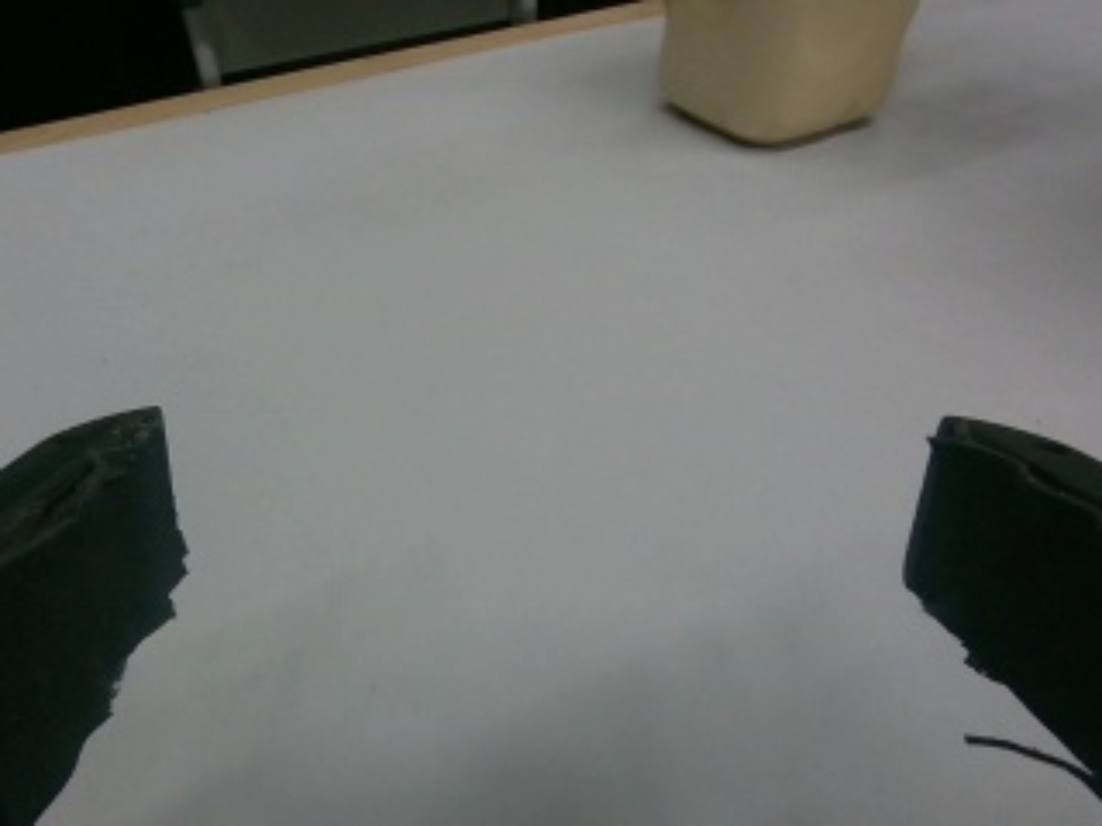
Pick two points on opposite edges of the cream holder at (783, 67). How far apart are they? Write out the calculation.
Physical size ~ 9.9 cm
Opposite edges: (659, 73), (897, 73)
Size in pixels = 897 - 659 = 238 px
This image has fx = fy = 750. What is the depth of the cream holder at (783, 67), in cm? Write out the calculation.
Distance = focal length * physical size / size in pixels = 750 * 9.9 / 238 = 31.2 cm
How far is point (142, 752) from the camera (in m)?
0.141
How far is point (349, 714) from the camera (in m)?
0.145
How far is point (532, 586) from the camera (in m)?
0.164
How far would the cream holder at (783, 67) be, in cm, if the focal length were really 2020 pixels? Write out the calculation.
Distance = focal length * physical size / size in pixels = 2020 * 9.9 / 238 = 84.0 cm
